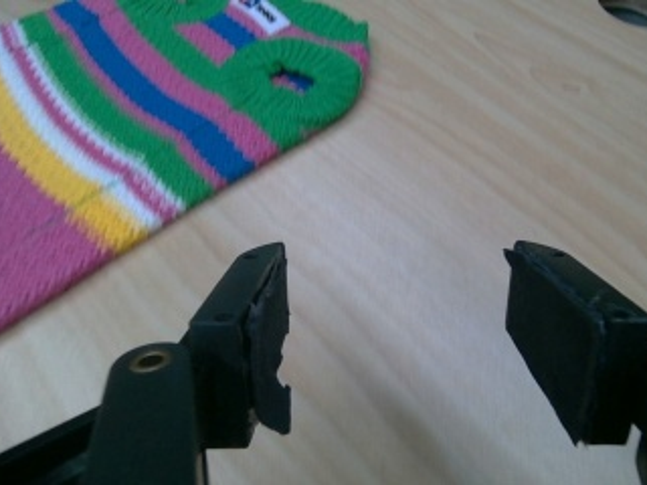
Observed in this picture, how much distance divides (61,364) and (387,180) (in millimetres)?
142

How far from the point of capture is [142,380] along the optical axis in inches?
2.52

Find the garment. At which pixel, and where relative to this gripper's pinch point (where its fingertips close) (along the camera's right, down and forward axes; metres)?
[118, 122], offset (-0.112, -0.062, 0.099)

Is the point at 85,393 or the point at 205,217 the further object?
the point at 205,217

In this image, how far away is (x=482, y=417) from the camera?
0.143 metres

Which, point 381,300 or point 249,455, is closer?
point 249,455

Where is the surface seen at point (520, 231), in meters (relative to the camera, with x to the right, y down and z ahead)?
(0.083, -0.005, 0.178)

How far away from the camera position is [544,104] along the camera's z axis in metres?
0.214

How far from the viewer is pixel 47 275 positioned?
0.173 metres

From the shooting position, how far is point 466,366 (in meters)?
0.152

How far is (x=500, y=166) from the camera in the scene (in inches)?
7.69

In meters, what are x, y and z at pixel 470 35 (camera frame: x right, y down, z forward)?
(0.084, -0.118, 0.243)

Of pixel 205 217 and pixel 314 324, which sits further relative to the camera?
pixel 205 217

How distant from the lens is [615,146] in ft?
0.652

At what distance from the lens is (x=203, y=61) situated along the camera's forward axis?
22.8 cm

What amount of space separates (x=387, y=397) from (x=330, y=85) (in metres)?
0.147

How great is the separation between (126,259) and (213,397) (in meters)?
0.124

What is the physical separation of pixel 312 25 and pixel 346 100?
0.057 m
